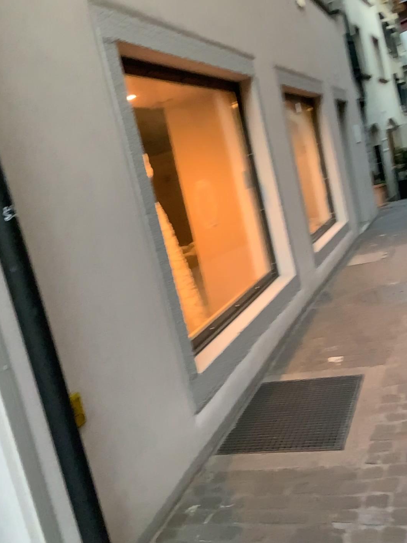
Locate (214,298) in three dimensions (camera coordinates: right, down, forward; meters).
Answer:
(0.07, 0.17, 3.75)

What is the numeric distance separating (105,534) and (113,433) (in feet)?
1.19

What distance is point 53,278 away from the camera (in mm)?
2132

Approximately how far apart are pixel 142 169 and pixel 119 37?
0.64 meters

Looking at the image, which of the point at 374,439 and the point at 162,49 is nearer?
the point at 374,439

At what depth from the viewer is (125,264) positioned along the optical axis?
256 centimetres

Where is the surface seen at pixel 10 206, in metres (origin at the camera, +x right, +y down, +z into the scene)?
(-0.59, -0.20, 1.86)

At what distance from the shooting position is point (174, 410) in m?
2.78

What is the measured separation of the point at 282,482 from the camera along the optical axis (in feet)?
8.68

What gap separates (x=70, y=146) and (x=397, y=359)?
2407 mm

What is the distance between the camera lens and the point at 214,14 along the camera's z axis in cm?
417

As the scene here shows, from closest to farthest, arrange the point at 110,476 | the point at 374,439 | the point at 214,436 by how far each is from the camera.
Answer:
the point at 110,476 → the point at 374,439 → the point at 214,436

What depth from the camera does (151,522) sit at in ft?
8.06

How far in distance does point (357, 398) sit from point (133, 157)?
174 cm

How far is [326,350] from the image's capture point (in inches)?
165

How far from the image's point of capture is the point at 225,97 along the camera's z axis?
4508 mm

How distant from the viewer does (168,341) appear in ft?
9.27

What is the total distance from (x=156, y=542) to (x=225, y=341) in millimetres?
1404

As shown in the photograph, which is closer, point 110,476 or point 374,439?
point 110,476

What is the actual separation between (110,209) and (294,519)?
142 centimetres

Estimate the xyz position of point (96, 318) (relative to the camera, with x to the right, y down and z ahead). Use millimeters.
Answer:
(-401, 177, 2303)

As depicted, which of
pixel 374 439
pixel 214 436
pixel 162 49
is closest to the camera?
pixel 374 439
